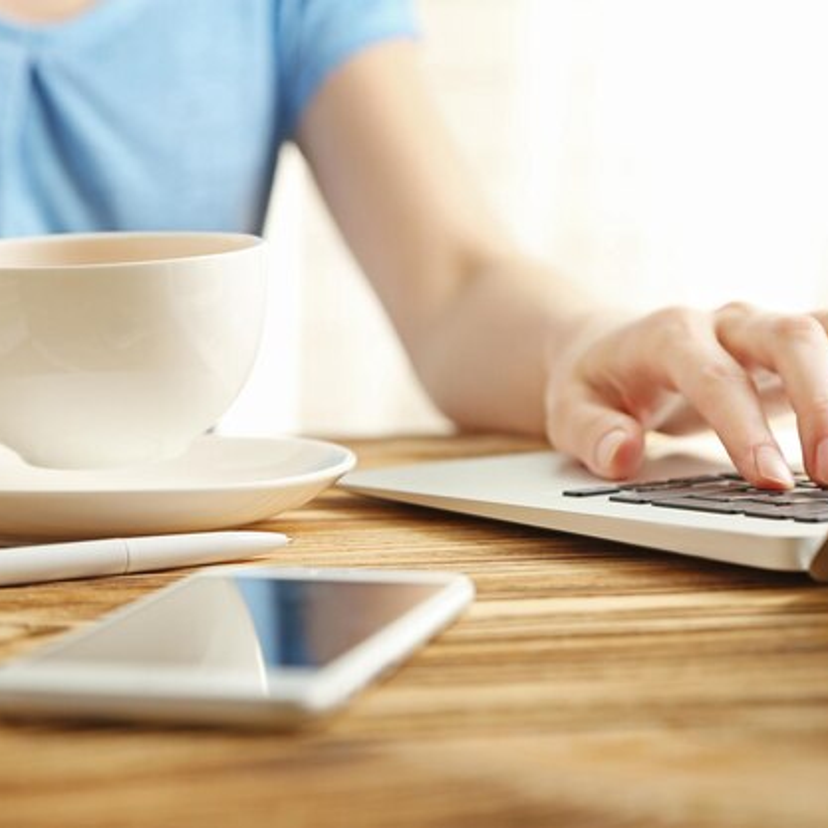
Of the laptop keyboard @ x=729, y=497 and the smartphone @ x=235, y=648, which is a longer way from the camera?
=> the laptop keyboard
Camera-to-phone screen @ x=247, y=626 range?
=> 52.7 cm
